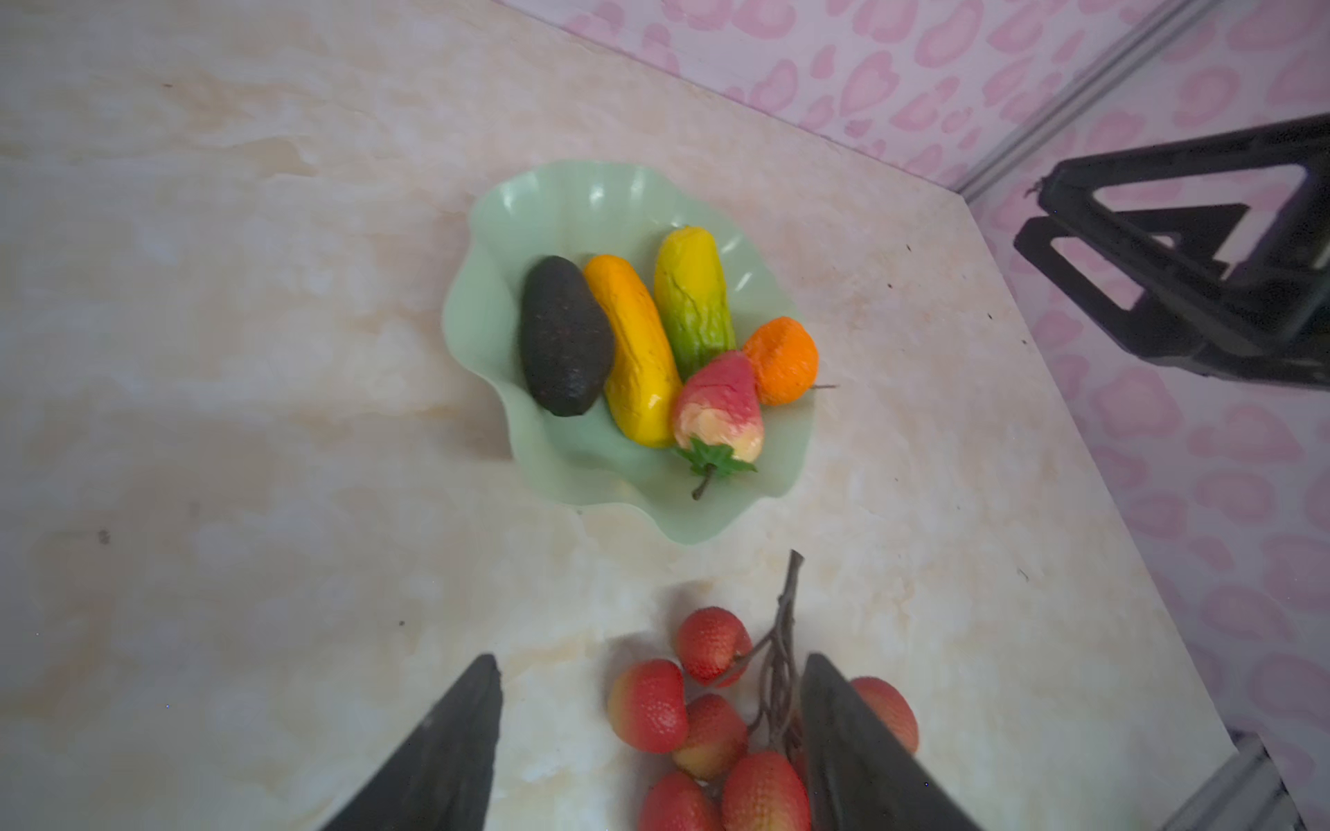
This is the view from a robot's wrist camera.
<question>Seen by the camera, which item is not farther right, the orange at (x=783, y=350) or the avocado?</question>
<answer>the avocado</answer>
<question>If this photo were mirrored left-to-right, would the orange at (x=783, y=350) then appear to the right of the avocado?</question>
<answer>no</answer>
